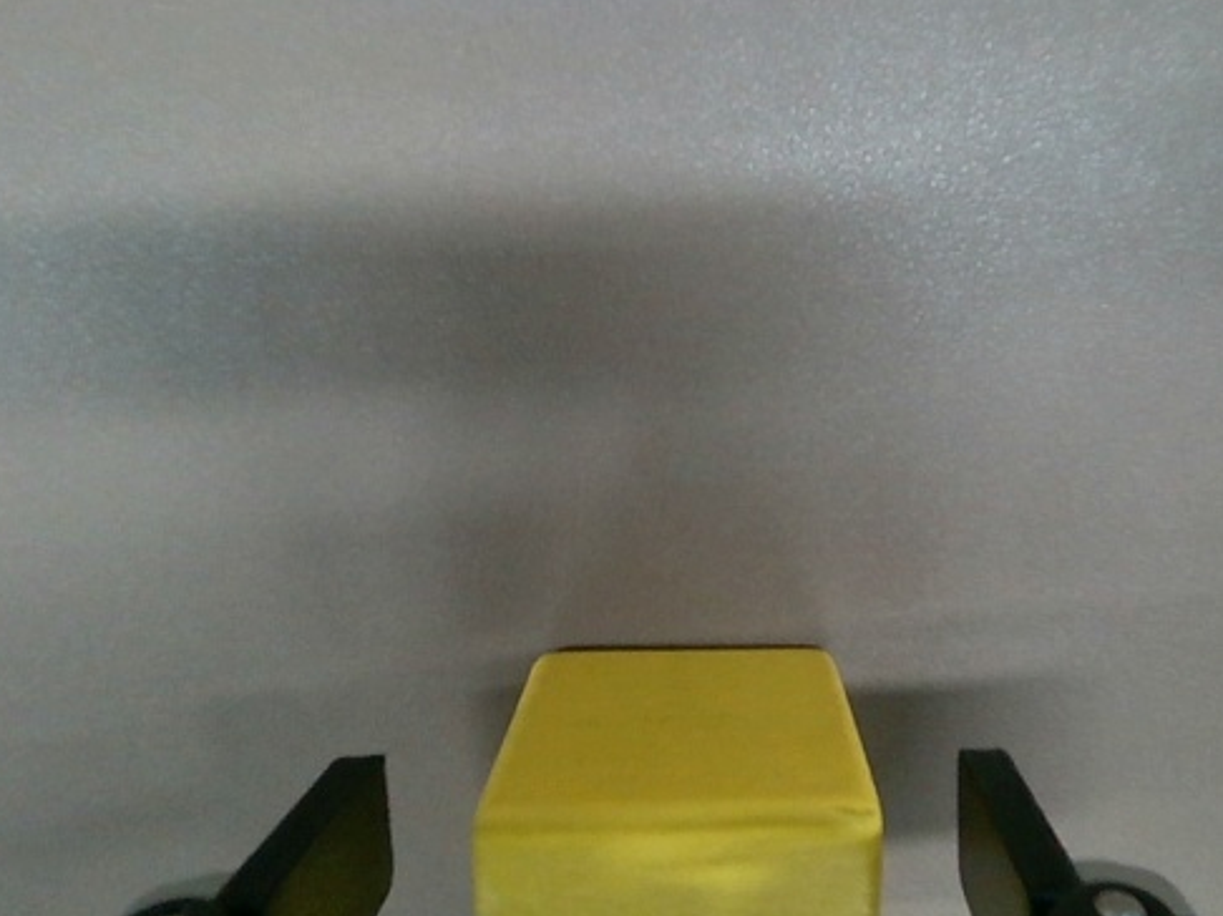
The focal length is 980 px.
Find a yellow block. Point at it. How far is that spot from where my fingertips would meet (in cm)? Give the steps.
Where the fingertips would meet: pixel (674, 771), depth ≈ 16.4 cm
Yellow block: pixel (678, 821), depth ≈ 12.1 cm
Forward = object depth - fingertip depth = 12.1 - 16.4 = -4.3 cm
Right of the fingertips ≈ 0.3 cm
Down from the fingertips ≈ -0.9 cm
Distance = √(forward² + right² + down²) = √((-4.3)² + 0.3² + (-0.9)²) = 4.4 cm
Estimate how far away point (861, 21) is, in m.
0.143
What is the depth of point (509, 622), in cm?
15.9
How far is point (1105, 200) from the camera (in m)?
0.149
